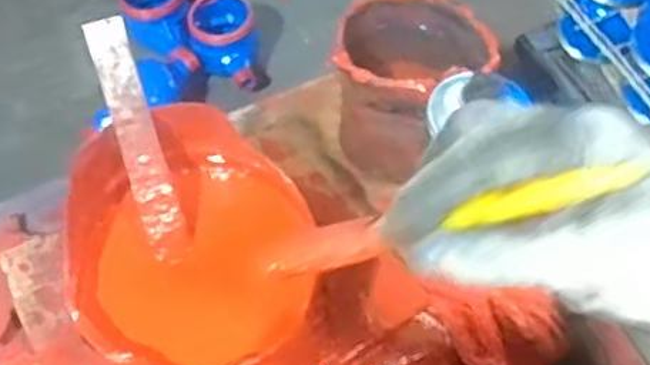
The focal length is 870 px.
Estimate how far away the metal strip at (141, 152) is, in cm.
56.4
